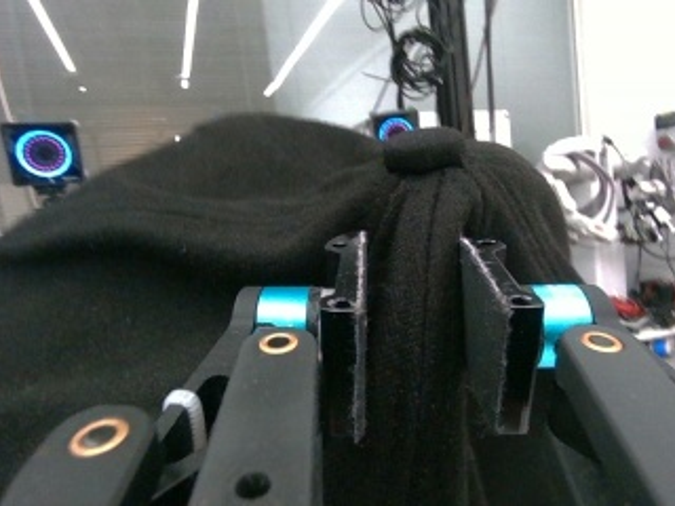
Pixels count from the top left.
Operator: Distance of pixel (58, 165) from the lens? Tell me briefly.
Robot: Depth: 3.2 feet.
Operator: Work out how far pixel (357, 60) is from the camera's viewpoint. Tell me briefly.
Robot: 8.9 feet, roughly.
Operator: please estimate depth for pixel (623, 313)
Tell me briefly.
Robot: Its depth is about 8.5 feet.
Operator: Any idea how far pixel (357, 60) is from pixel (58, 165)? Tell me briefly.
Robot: I get 6.9 feet.
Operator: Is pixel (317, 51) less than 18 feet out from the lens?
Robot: yes
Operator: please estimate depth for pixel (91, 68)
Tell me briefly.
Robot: Roughly 7.4 feet.
